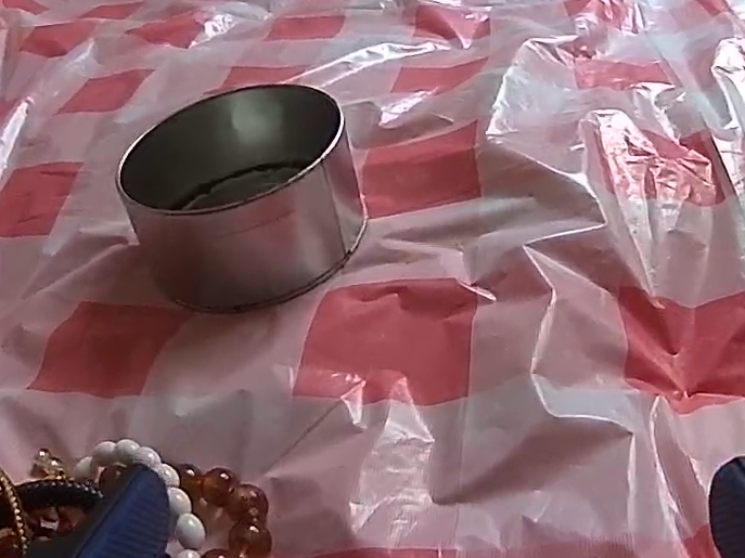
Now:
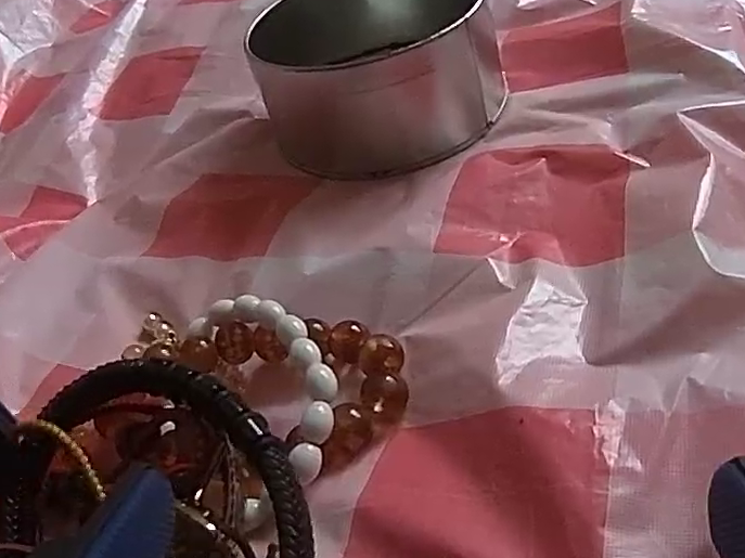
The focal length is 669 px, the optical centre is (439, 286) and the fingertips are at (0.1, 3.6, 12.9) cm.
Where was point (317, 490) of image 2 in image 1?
out of view
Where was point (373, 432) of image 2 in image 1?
out of view
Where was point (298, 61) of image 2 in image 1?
[165, 199]
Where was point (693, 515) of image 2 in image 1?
out of view
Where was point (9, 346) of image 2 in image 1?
out of view
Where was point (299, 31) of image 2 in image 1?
[167, 162]
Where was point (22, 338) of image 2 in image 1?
out of view
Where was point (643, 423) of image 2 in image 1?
out of view
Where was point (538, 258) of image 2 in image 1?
[389, 398]
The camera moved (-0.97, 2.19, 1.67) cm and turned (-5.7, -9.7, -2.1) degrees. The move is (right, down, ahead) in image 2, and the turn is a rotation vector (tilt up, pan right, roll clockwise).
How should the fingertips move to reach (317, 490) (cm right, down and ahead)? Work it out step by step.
Match in image 1: out of view, so can't triangulate
Depth ≈ 14.8 cm
Right of the camera ≈ -2.8 cm
Down from the camera ≈ 4.7 cm
Offset = (right, down, depth) − fingertips = (-2.8, 4.7, 14.8) − (0.1, 3.6, 12.9) = (-2.9, 1.1, 1.9) cm
If I closed now, would that point be between the fingertips? no
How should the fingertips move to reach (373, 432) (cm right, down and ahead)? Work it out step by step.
Match in image 1: out of view, so can't triangulate
Depth ≈ 15.9 cm
Right of the camera = (x − centre x) × depth ÷ focal length = (373 − 439) × 15.9 ÷ 669 = -1.6 cm
Down from the camera = (y − centre y) × depth ÷ focal length = (432 − 286) × 15.9 ÷ 669 = 3.5 cm
Offset = (right, down, depth) − fingertips = (-1.6, 3.5, 15.9) − (0.1, 3.6, 12.9) = (-1.7, -0.1, 3.0) cm
If I closed now, would that point be between the fingertips? no
